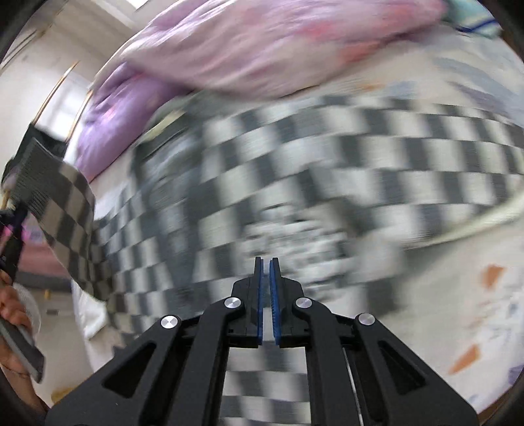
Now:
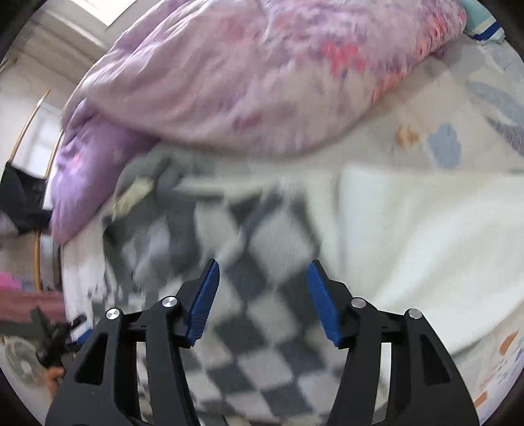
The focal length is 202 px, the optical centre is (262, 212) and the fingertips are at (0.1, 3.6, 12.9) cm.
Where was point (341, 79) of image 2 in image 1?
[320, 47]
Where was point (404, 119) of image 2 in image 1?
[370, 77]
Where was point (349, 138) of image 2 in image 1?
[324, 87]
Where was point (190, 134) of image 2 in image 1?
[216, 83]
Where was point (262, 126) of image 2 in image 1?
[266, 77]
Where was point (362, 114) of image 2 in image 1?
[334, 72]
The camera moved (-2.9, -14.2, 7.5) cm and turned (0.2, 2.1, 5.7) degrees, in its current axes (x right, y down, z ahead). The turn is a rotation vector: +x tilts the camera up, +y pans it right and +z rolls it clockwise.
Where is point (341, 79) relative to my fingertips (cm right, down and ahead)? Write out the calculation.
Match in image 1: (320, 47)
Lens distortion: noticeable, but triangulation still works here
Without the rotation = (320, 47) rotated by (-0.2, -2.1, -5.7) degrees = (296, 45)
Shift in x = 296 - 341 = -45 px
Pixels from centre = 296 - 262 = 34 px
Depth = (focal length * move right - pixels from centre * move ahead) / shift = (202 * (-2.9) - 34 * 7.5) / (-45) = (-585.8 - 255) / (-45) = -840.8 / (-45) = 18.7 cm
Right of the camera: about 9.4 cm
Down from the camera: about -15.8 cm
Offset = (right, down, depth) - fingertips = (9.4, -15.8, 18.7) - (0.1, 3.6, 12.9) = (9.3, -19.4, 5.8) cm
Would the fingertips close on that exact spot? no
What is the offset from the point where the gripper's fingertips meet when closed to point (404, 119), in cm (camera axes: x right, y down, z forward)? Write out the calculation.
Match in image 1: (370, 77)
Lens distortion: too large to triangulate
Depth: about 20.3 cm
Right of the camera: about 19.6 cm
Down from the camera: about -12.8 cm
Offset = (right, down, depth) - fingertips = (19.6, -12.8, 20.3) - (0.1, 3.6, 12.9) = (19.5, -16.4, 7.4) cm
Would the fingertips close on that exact spot? no
